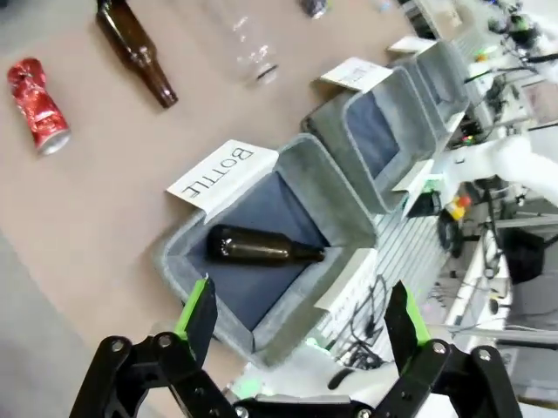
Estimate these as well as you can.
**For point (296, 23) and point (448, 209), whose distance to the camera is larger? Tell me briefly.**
Probably point (448, 209).

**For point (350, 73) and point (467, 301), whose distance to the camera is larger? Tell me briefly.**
Probably point (467, 301).

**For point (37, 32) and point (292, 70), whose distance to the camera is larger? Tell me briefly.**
Probably point (292, 70).

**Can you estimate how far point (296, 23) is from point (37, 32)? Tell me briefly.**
Close to 0.502 m.

